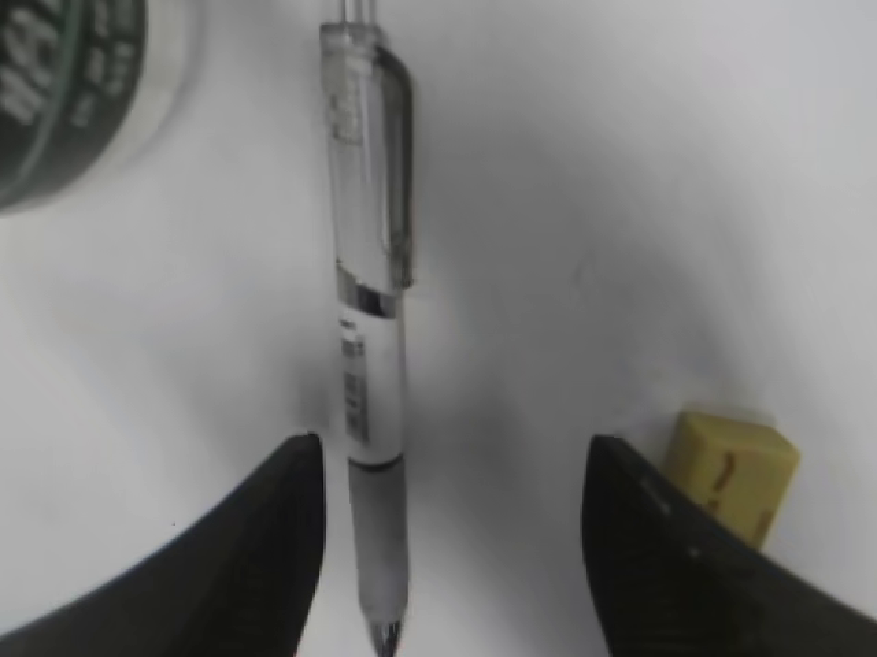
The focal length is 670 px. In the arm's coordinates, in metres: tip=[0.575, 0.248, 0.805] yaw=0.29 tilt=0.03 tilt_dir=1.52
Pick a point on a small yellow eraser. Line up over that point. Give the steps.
Small yellow eraser: at (735, 466)
Where the gripper would land: (448, 404)
Offset right in the picture: about 0.060 m
Offset up in the picture: about -0.009 m
Picture right, in the arm's axes = (cos(yaw), sin(yaw)) = (cos(0.29), sin(0.29)) = (0.958, 0.286)
Picture up, in the arm's axes = (-sin(yaw), cos(yaw)) = (-0.286, 0.958)
Move = offset right * picture right + offset up * picture up = 0.060 * (0.958, 0.286) + (-0.009) * (-0.286, 0.958) = (0.060, 0.009) m
Goal = tip + move = (0.575, 0.248) + (0.060, 0.009) = (0.635, 0.257) m
Length of the move = sqrt(0.060^2 + 0.009^2) = 0.061 m
Lined up before moving (within 0.02 m)? 0.061 >= 0.02, so no
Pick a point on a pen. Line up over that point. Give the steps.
Pen: at (366, 82)
Where the gripper would land: (448, 404)
Offset right in the picture: about -0.016 m
Offset up in the picture: about 0.066 m
Picture right, in the arm's axes = (cos(yaw), sin(yaw)) = (cos(0.29), sin(0.29)) = (0.958, 0.286)
Picture up, in the arm's axes = (-sin(yaw), cos(yaw)) = (-0.286, 0.958)
Move = offset right * picture right + offset up * picture up = -0.016 * (0.958, 0.286) + 0.066 * (-0.286, 0.958) = (-0.034, 0.059) m
Goal = tip + move = (0.575, 0.248) + (-0.034, 0.059) = (0.541, 0.307) m
Length of the move = sqrt((-0.034)^2 + 0.059^2) = 0.068 m
Lined up before moving (within 0.02 m)? 0.068 >= 0.02, so no
